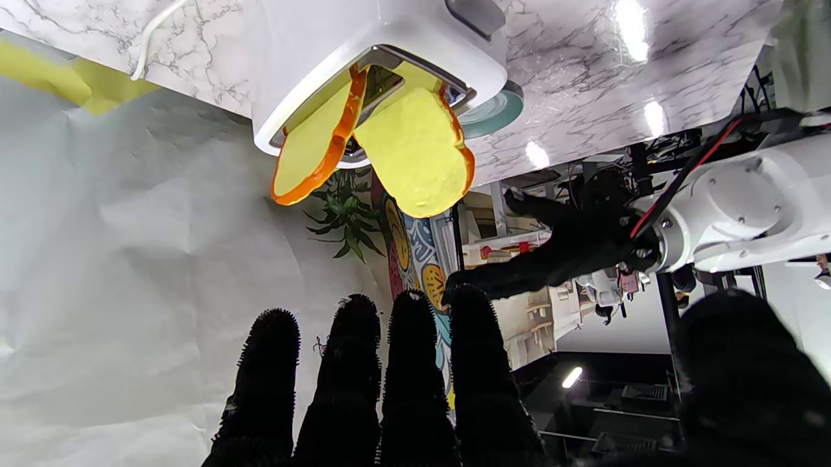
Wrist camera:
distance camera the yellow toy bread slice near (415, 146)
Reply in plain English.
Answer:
The range from the camera to the yellow toy bread slice near (415, 146) is 29.9 cm.
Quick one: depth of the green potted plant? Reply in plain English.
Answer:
From the look of it, the green potted plant is 114.5 cm from the camera.
